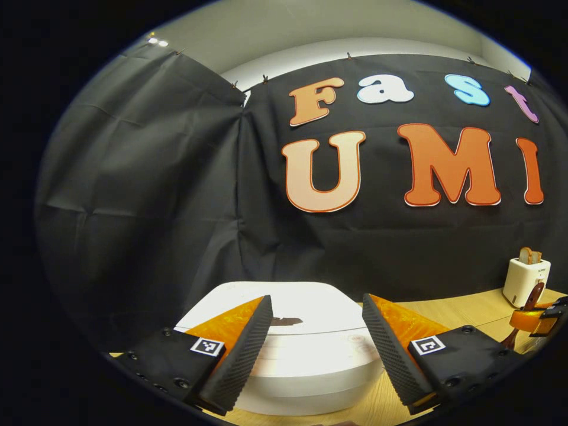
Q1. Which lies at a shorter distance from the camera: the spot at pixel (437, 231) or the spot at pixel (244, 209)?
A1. the spot at pixel (437, 231)

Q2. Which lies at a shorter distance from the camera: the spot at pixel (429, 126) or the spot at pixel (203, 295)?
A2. the spot at pixel (429, 126)

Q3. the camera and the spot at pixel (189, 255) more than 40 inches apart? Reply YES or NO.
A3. NO

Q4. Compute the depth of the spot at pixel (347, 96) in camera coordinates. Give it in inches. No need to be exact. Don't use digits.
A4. twenty-six inches

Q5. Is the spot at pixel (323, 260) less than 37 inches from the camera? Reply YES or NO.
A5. YES

